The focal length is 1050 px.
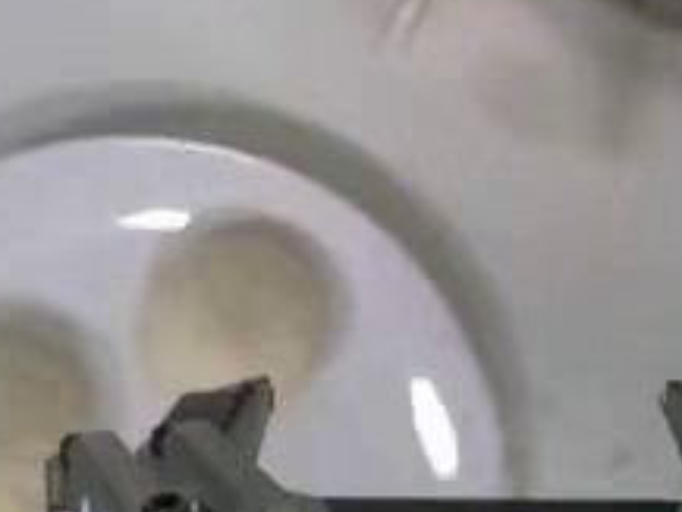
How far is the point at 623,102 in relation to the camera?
29.4cm

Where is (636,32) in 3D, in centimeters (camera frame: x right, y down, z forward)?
(8.1, -6.1, 27.6)

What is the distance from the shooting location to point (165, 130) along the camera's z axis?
46.4cm

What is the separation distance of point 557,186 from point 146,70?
197 mm

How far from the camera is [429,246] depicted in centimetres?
48.1

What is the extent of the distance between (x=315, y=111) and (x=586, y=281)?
0.151 meters

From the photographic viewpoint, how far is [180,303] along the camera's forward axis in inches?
18.10

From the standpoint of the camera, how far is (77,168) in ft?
1.449

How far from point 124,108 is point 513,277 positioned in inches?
7.59

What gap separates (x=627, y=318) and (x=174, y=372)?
21.2 centimetres

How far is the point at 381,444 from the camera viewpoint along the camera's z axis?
47.6cm

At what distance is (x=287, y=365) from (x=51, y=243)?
11.3 centimetres

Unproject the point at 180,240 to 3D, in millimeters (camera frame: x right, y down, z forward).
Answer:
(-68, -8, 456)

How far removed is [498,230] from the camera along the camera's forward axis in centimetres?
48.5

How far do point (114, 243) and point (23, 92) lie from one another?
7.6 cm

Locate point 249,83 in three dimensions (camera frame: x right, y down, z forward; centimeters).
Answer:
(-4.0, -7.8, 46.8)

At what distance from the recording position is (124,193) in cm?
44.8

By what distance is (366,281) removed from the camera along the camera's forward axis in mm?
465
